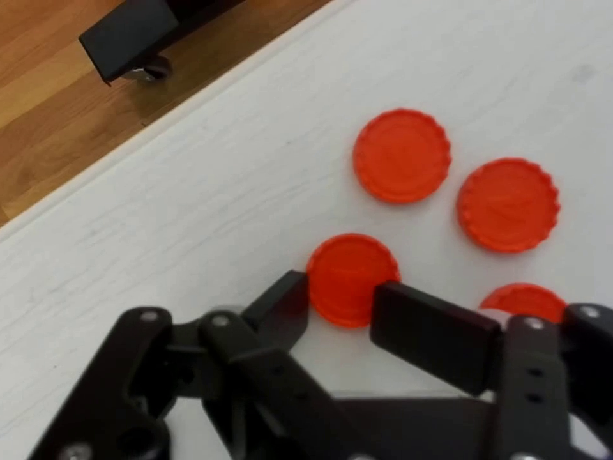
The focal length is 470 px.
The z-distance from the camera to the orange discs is 155 millimeters.
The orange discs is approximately 32 millimeters in width.
